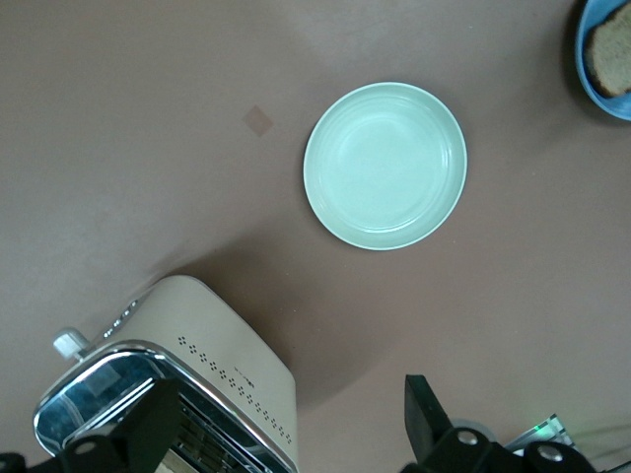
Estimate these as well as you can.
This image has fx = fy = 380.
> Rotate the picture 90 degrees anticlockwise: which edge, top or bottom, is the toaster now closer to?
bottom
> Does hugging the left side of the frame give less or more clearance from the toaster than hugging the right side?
less
